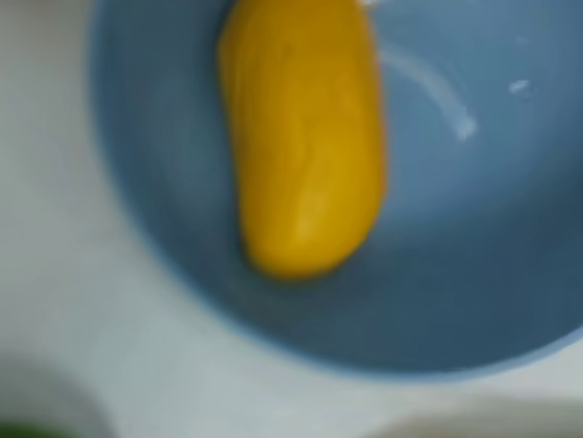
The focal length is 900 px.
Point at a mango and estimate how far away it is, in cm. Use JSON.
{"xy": [301, 112], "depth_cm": 28.3}
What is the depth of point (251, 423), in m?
0.347
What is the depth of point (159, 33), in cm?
30.2
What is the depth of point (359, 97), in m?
0.288
